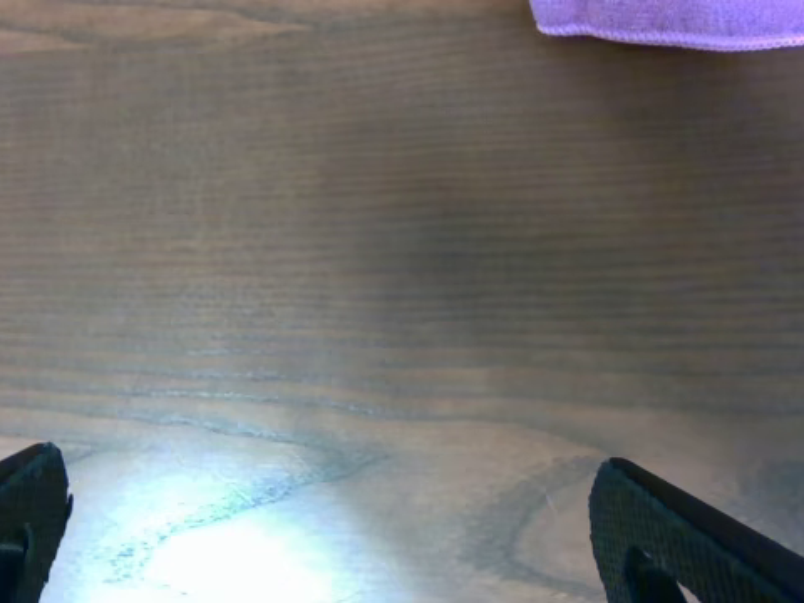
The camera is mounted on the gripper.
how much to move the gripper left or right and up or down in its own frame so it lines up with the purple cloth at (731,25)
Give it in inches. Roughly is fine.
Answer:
Right: 6 in, up: 3 in
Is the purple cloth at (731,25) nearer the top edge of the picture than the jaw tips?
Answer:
Yes
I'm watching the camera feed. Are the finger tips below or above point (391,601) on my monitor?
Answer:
Above
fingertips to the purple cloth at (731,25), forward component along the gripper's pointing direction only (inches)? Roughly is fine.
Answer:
6 in
